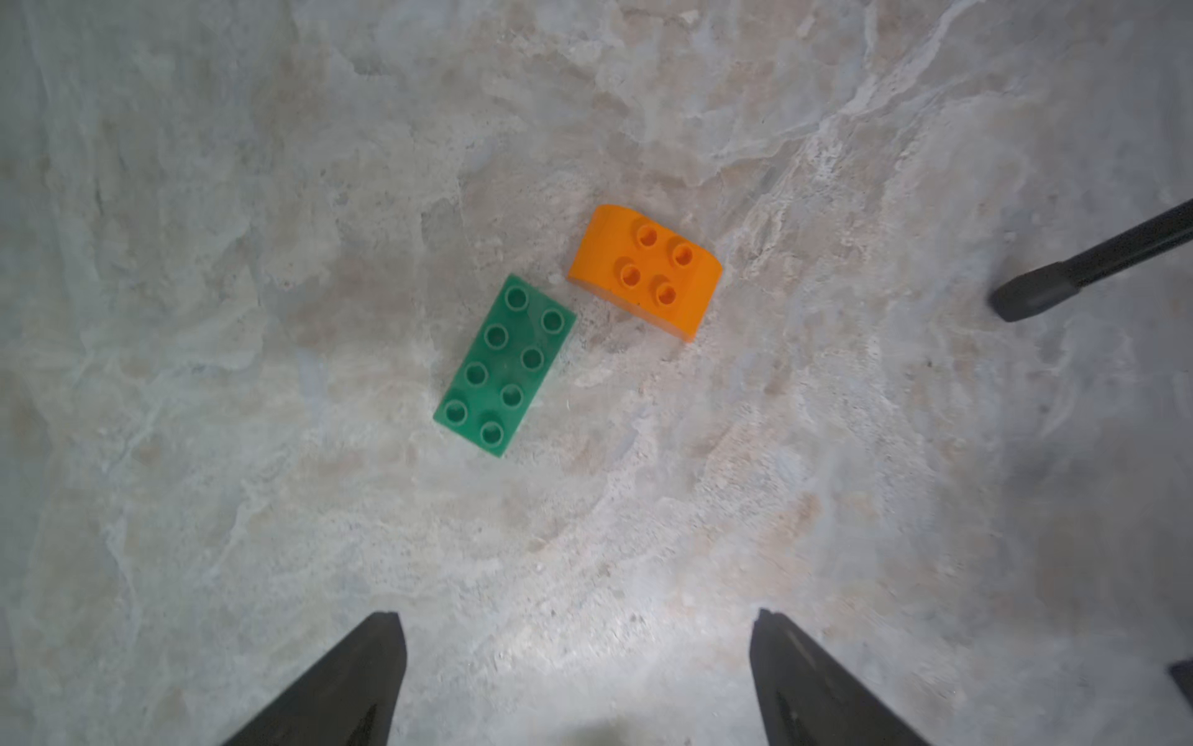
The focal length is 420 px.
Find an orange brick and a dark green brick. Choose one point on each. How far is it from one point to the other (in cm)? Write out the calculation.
Orange brick: at (635, 265), depth ≈ 16.6 cm
Dark green brick: at (528, 322), depth ≈ 16.6 cm
Difference in the image plane ≈ 4.8 cm
Depth difference = 16.6 − 16.6 = 0.0 cm
Distance = √(difference in the image plane² + depth difference²) = √(4.8² + 0.0²) = 4.8 cm
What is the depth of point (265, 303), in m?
0.166
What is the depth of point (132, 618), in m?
0.170
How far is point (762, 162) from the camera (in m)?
0.182
